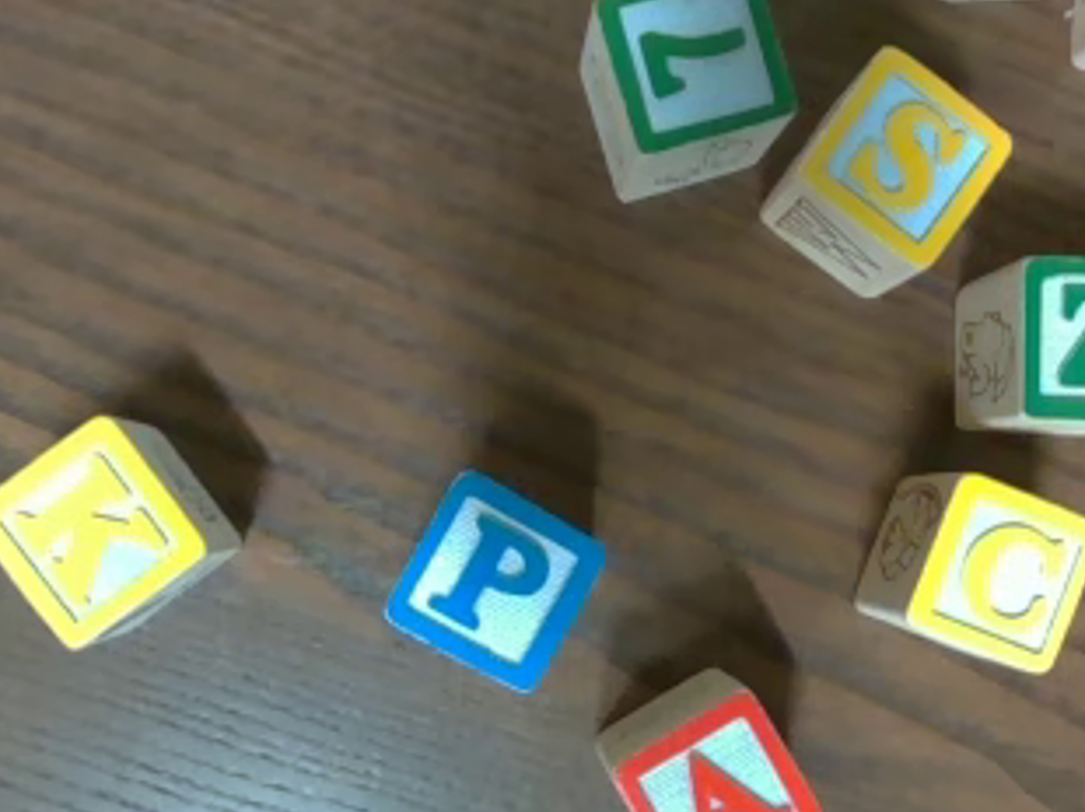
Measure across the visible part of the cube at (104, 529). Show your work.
True span ≈ 3.2 cm
Edges: (48, 453), (160, 605)
Span in the image = sqrt((160 - 48)^2 + (605 - 453)^2) = 189 px
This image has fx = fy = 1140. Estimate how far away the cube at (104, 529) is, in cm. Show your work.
Depth = focal length * true span / span in the image = 1140 * 3.2 / 189 = 19.3 cm
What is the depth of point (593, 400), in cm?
23.0
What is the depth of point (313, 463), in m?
0.227
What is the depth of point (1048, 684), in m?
0.239
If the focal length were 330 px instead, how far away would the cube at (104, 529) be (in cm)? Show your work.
Depth = focal length * true span / span in the image = 330 * 3.2 / 189 = 5.6 cm
